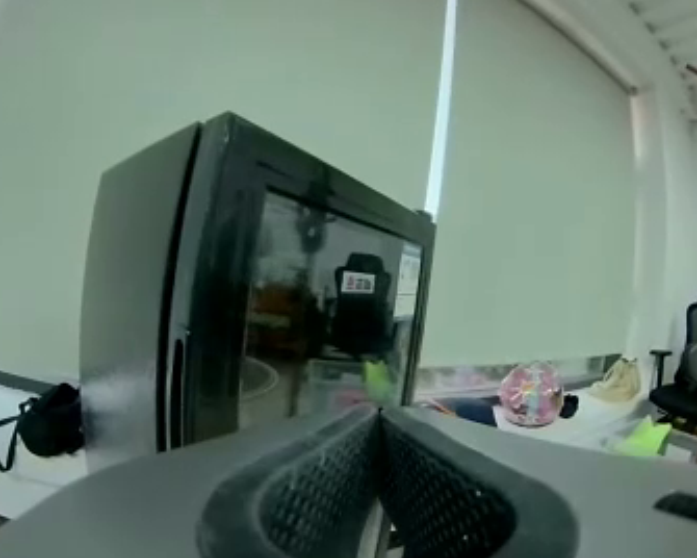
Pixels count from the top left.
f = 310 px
### What is the distance between the camera and the spot at (425, 250), in metres? Use a full sentence.
The camera is separated from the spot at (425, 250) by 0.468 m.

### how far away is the spot at (533, 369) from the camera in this shot
Use metres. Use a full sentence.
The depth at the spot at (533, 369) is 1.170 m.

### Say how much deeper the spot at (641, 113) sits than the spot at (269, 23). Use metres. Use a full sentence.
The distance from the camera to the spot at (641, 113) exceeds that to the spot at (269, 23) by 0.711 m.

